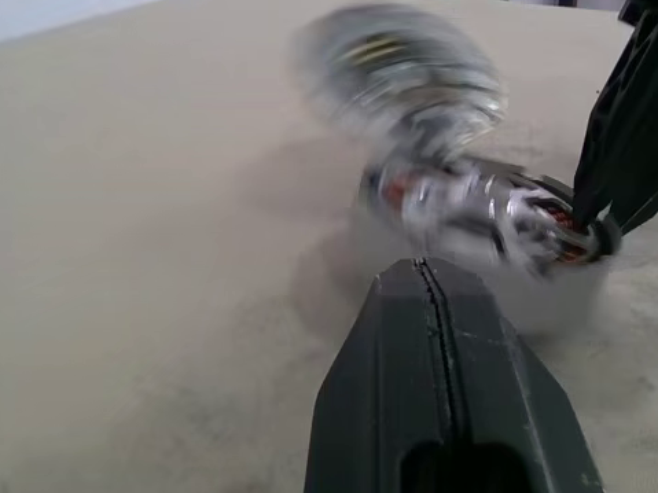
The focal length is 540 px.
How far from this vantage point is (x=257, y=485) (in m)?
0.144

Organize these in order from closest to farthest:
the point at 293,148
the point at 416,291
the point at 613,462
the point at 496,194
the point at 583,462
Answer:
the point at 583,462
the point at 416,291
the point at 613,462
the point at 496,194
the point at 293,148

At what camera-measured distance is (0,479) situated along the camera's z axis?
0.151 m

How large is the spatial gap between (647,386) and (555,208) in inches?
2.51

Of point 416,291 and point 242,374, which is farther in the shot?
point 242,374

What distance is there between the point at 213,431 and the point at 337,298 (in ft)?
0.209

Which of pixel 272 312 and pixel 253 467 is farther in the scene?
pixel 272 312

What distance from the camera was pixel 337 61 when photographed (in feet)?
0.591

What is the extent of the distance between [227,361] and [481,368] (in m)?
0.128

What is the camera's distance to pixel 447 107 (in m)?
0.176

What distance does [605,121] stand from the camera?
0.171 meters

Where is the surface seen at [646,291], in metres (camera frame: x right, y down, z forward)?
(0.115, 0.017, 0.186)

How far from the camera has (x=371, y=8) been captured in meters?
0.188

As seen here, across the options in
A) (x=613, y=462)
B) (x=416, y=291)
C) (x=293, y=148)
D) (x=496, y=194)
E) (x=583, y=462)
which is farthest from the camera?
(x=293, y=148)

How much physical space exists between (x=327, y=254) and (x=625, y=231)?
0.370 ft

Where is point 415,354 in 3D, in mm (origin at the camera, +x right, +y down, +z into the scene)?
(11, 13, 65)

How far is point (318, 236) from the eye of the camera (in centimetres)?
22.8

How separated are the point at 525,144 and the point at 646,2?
0.127 meters

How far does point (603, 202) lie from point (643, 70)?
44mm

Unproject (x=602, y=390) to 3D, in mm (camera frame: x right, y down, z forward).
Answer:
(82, 44, 156)

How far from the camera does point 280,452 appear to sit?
15.0 centimetres

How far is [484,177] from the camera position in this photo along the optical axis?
178mm

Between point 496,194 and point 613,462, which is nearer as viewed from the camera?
point 613,462
